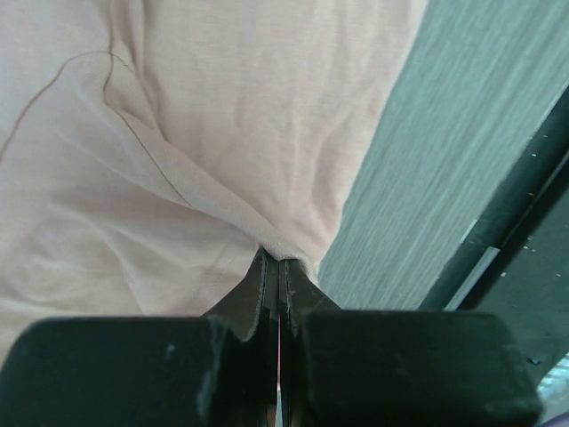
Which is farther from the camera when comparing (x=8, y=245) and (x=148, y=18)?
(x=8, y=245)

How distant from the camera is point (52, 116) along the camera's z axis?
0.14 m

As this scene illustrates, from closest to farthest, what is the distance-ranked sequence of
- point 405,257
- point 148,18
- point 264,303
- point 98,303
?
point 264,303
point 148,18
point 98,303
point 405,257

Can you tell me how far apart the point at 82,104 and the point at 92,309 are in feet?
0.35

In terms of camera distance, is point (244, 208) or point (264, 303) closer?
point (264, 303)

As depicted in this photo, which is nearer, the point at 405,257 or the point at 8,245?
the point at 8,245

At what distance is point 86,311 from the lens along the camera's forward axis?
183 mm

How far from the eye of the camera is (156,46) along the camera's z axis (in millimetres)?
137

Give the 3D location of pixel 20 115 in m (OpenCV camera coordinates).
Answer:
(-0.110, -0.042, 0.144)

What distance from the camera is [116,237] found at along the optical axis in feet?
0.55

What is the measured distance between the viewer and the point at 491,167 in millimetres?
189

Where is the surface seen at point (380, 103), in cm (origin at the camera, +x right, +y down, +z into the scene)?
(4.4, -5.2, 16.0)

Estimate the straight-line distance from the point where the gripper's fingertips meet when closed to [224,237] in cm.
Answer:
3.4

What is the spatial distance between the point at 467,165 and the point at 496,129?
0.88 inches

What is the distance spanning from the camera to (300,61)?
14.9 centimetres

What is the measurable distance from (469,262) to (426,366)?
240 mm

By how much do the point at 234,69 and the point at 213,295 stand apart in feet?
0.36

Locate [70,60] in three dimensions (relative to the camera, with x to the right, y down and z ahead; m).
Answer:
(-0.085, -0.062, 0.137)

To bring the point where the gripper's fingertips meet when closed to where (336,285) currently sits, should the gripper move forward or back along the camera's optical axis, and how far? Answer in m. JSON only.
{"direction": "forward", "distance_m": 0.069}

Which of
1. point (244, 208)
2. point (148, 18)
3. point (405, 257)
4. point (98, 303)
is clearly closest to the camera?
point (148, 18)

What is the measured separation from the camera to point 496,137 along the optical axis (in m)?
0.18

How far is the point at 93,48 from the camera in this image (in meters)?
0.14

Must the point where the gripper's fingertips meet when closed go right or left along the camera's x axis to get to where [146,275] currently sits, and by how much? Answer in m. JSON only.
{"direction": "left", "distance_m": 0.067}

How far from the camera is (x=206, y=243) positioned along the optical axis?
0.17m

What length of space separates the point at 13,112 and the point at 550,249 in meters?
0.30

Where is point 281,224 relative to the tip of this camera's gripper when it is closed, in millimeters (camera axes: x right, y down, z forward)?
(1, -14, 32)
